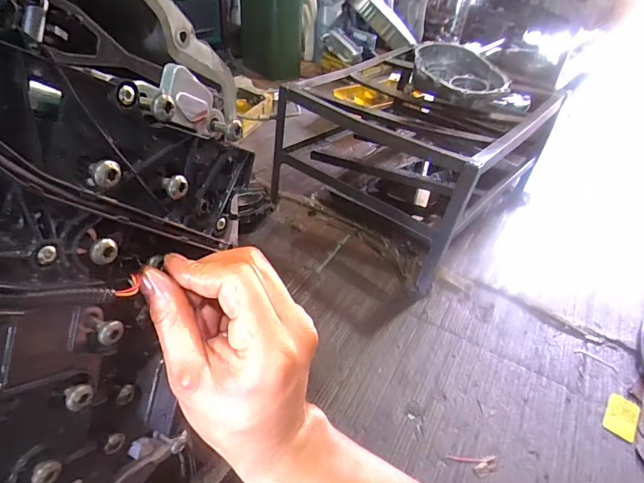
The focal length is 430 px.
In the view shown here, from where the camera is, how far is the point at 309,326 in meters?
0.233

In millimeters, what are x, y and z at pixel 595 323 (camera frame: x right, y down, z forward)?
(588, 176, 929)

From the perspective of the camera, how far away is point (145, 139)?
0.203 metres

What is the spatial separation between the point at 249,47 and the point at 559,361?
1912 millimetres

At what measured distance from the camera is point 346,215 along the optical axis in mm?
1166

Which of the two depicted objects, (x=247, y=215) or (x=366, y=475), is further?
(x=247, y=215)

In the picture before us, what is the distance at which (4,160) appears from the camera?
148mm

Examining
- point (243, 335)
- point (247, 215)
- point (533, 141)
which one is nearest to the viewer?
point (243, 335)

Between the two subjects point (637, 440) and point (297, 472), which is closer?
point (297, 472)

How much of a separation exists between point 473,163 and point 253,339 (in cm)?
69.0

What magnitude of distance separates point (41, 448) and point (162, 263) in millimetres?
101

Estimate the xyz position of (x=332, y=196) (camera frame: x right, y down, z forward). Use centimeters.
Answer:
(2.8, -12.6, 120.7)

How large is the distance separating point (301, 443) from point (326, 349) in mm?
591

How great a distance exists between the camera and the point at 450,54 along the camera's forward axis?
1.278 metres

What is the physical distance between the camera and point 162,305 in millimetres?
227

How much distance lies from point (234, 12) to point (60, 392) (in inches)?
87.98

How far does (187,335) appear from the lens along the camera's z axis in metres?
0.228

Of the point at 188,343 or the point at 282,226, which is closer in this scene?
the point at 188,343

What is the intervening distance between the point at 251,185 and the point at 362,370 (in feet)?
1.836

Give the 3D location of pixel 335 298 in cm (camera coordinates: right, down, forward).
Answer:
(3.0, 12.6, 95.4)

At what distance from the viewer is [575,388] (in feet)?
2.666

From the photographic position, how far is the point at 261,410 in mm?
217

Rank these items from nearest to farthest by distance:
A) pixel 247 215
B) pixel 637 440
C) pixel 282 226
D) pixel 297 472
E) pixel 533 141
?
pixel 297 472 < pixel 637 440 < pixel 247 215 < pixel 282 226 < pixel 533 141
